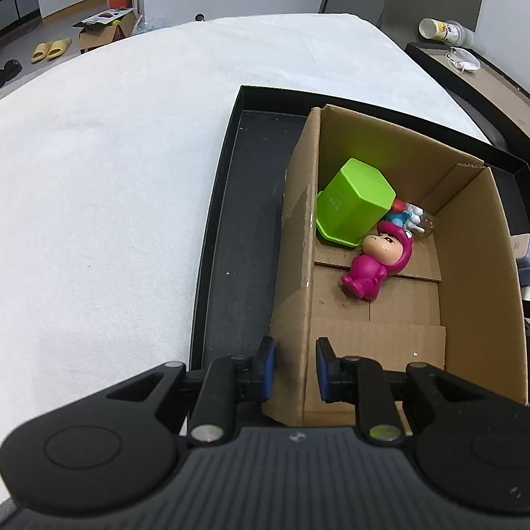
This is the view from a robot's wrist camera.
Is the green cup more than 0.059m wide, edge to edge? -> no
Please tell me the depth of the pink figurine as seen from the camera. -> 0.212m
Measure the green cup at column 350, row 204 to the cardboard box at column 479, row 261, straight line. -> 0.106m
